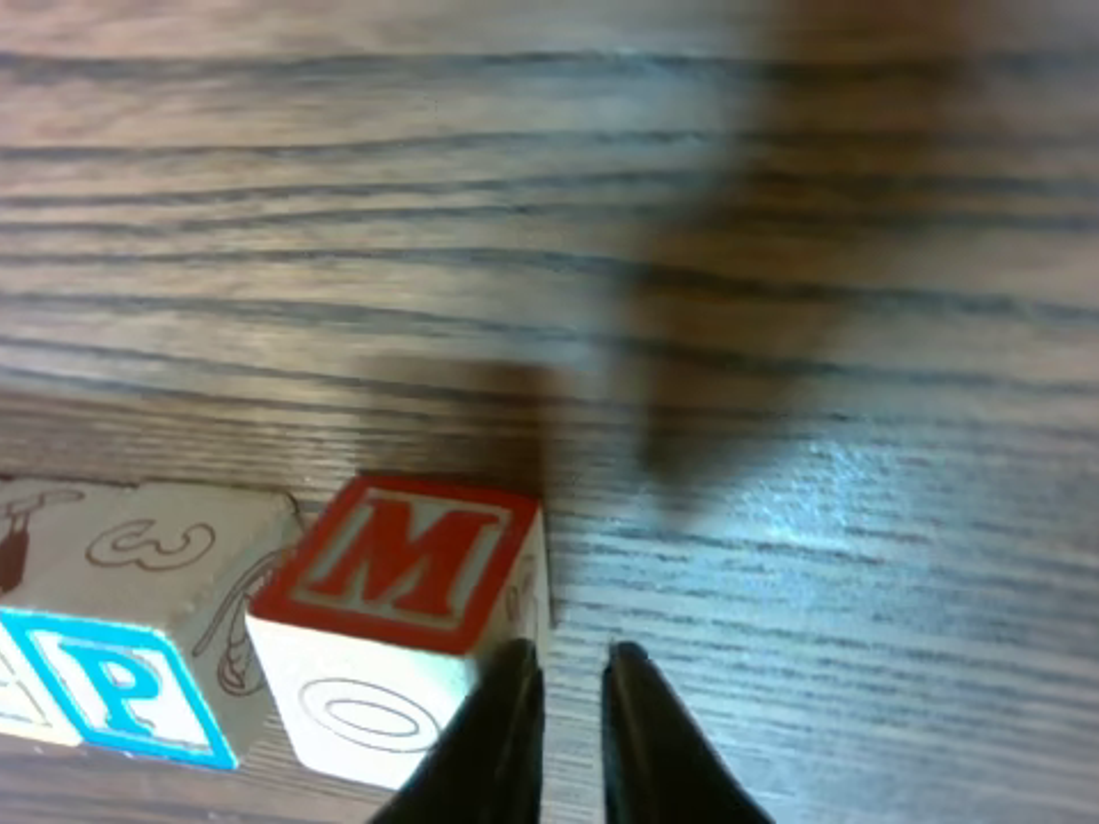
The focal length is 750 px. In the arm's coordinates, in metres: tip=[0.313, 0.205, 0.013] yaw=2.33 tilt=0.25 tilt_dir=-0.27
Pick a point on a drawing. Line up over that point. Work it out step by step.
Drawing: at (120, 548)
Spot straight below the gripper: (597, 567)
Error right in the image ≈ -0.073 m
Error up in the image ≈ 0.002 m
Image right, in the arm's axes = (cos(yaw), sin(yaw)) = (cos(2.33), sin(2.33)) = (-0.688, 0.725)
Image up, in the arm's axes = (-sin(yaw), cos(yaw)) = (-0.725, -0.688)
Move = error right * image right + error up * image up = -0.073 * (-0.688, 0.725) + 0.002 * (-0.725, -0.688) = (0.049, -0.054) m
Goal = tip + move = (0.313, 0.205) + (0.049, -0.054) = (0.362, 0.151) m
Distance to move = sqrt(0.049^2 + (-0.054)^2) = 0.073 m
Lined up already (within 0.02 m)? 0.073 >= 0.02, so no
